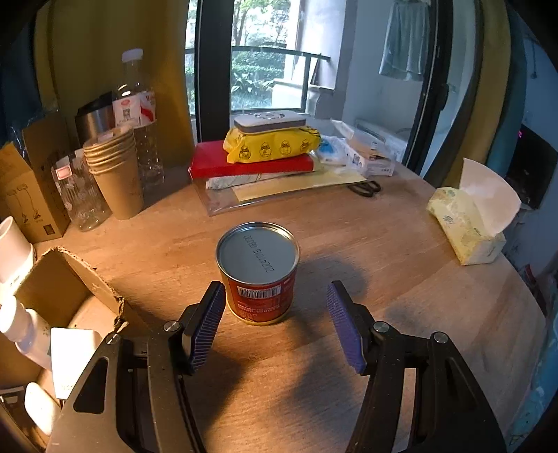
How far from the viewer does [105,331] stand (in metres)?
0.131

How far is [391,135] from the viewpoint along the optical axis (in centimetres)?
166.2

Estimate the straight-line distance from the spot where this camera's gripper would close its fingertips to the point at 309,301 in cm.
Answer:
6.2

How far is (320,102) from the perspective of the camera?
70.75 inches

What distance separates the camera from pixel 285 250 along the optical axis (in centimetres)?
14.1

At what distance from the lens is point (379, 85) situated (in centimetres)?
170.6

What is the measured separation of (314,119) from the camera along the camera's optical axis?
1.900 meters

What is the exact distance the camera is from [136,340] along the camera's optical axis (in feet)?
0.216

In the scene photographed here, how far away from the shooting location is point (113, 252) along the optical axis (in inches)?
7.90

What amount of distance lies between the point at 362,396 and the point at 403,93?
219.6 centimetres

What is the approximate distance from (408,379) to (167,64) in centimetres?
45.4

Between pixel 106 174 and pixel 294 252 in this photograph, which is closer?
pixel 294 252

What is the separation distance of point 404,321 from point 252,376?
139mm

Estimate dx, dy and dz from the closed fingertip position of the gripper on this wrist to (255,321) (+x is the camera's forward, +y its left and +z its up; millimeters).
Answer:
(26, 16, -36)

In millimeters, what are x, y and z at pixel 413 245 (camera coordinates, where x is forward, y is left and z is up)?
(230, -174, -22)

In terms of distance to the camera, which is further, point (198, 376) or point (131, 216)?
point (131, 216)

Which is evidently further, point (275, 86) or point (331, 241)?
point (275, 86)

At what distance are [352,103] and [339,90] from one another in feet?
0.691

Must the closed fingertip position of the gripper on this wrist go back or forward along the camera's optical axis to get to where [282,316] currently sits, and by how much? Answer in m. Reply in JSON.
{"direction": "forward", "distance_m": 0.033}

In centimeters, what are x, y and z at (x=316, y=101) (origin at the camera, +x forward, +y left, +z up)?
(178.6, -39.9, 121.7)

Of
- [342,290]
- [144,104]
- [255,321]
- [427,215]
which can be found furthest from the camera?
[427,215]

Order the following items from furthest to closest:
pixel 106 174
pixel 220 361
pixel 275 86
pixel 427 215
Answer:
pixel 275 86 → pixel 427 215 → pixel 106 174 → pixel 220 361

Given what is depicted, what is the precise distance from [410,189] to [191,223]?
36.7 centimetres

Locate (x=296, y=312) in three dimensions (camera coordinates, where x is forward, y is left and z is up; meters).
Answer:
(0.169, -0.018, -0.070)

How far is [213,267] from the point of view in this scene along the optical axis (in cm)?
20.1

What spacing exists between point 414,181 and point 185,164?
44.7 cm

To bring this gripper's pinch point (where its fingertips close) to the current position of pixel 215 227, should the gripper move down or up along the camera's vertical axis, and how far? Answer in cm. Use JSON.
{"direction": "up", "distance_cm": 3.6}
